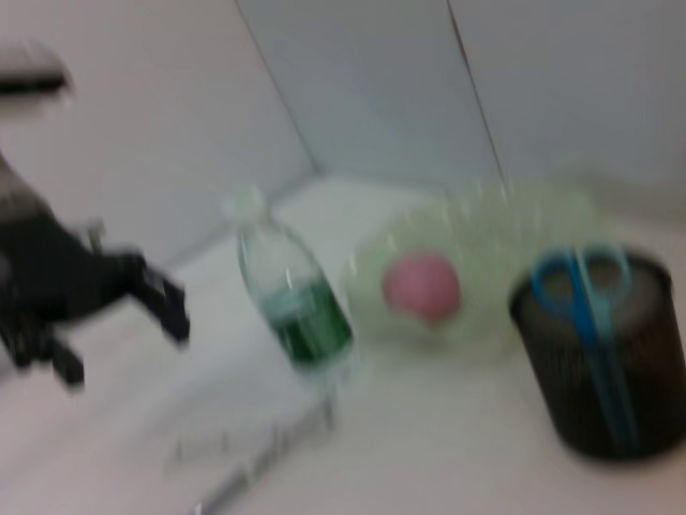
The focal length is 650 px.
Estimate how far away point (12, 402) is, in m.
0.738
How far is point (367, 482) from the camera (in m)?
0.430
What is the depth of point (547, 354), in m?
0.337
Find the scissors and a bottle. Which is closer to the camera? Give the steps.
Scissors: at (590, 308), depth ≈ 36.3 cm
Bottle: at (289, 289), depth ≈ 48.5 cm
Depths: 36.3 < 48.5
Closer: scissors
